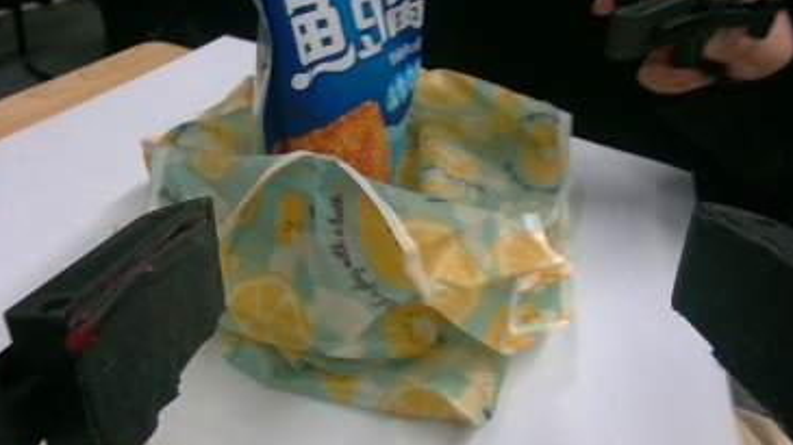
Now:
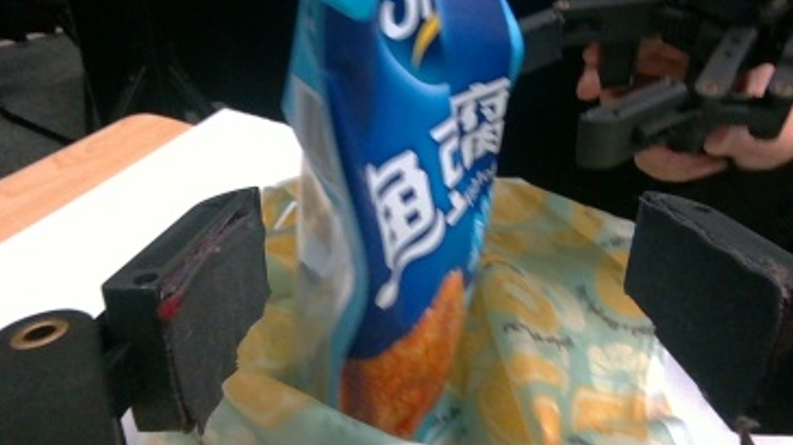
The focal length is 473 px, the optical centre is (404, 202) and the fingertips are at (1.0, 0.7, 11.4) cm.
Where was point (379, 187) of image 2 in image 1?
[295, 4]
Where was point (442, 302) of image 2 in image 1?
[359, 121]
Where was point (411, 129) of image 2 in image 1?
out of view
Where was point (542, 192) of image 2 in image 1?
[473, 78]
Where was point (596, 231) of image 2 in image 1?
[515, 110]
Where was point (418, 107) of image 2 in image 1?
out of view
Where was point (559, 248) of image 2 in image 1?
[496, 136]
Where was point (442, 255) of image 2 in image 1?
[354, 78]
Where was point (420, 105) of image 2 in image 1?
out of view
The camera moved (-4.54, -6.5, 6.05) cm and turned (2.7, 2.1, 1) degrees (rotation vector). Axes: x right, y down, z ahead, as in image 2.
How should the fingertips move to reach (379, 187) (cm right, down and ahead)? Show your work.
Same point in image 1: (295, 4)
Lens distortion: small
Corrected for the turn = (295, 4) rotated by (-2.7, -2.1, -1) degrees = (276, 30)
Parallax in y = 30 - 187 = -157 px
Pixels from centre = 30 - 202 = -172 px
Depth = (focal length · move down - pixels from centre · move ahead) / parallax = (473 · (-6.5) - (-172) · 6.05) / (-157) = (-3074.5 - (-1040.6)) / (-157) = -2033.9 / (-157) = 13.0 cm
Right of the camera = (x - centre x) · depth / focal length = (379 - 404) · 13.0 / 473 = -0.7 cm
Down from the camera = (y - centre y) · depth / focal length = (187 - 202) · 13.0 / 473 = -0.4 cm
From the fingertips = (right, down, depth) - fingertips = (-0.7, -0.4, 13.0) - (1.0, 0.7, 11.4) = (-1.7, -1.1, 1.6) cm
Would the fingertips close on that exact spot? no
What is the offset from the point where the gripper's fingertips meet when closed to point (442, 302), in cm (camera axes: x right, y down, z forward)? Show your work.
Same point in image 1: (359, 121)
Lens distortion: small
Corrected for the turn = (359, 121) rotated by (-2.7, -2.1, -1) degrees = (341, 144)
Parallax in y = 144 - 302 = -158 px
Pixels from centre = 144 - 202 = -58 px
Depth = (focal length · move down - pixels from centre · move ahead) / parallax = (473 · (-6.5) - (-58) · 6.05) / (-158) = (-3074.5 - (-350.9)) / (-158) = -2723.6 / (-158) = 17.2 cm
Right of the camera = (x - centre x) · depth / focal length = (442 - 404) · 17.2 / 473 = 1.4 cm
Down from the camera = (y - centre y) · depth / focal length = (302 - 202) · 17.2 / 473 = 3.6 cm
From the fingertips = (right, down, depth) - fingertips = (1.4, 3.6, 17.2) - (1.0, 0.7, 11.4) = (0.4, 2.9, 5.8) cm
Would the fingertips close on that exact spot? no
